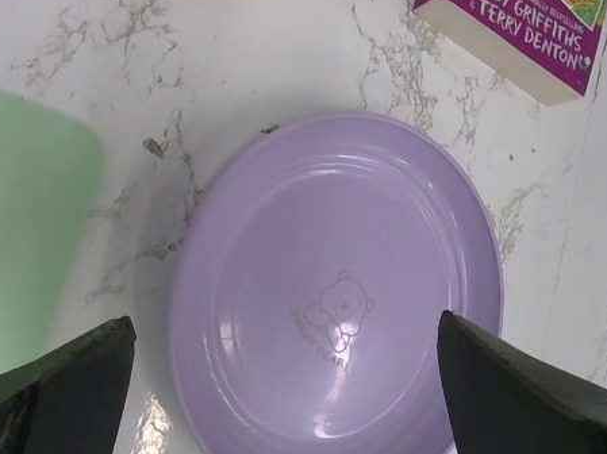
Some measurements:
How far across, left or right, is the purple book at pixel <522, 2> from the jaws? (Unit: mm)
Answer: Around 140 mm right.
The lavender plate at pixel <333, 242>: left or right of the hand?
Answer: Right for the lavender plate at pixel <333, 242>.
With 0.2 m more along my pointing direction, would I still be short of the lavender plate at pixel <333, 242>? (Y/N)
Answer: N
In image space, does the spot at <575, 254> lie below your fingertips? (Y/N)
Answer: N.
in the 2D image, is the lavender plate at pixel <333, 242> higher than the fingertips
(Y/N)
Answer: Y.
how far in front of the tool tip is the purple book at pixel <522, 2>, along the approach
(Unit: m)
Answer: The purple book at pixel <522, 2> is 0.236 m ahead.
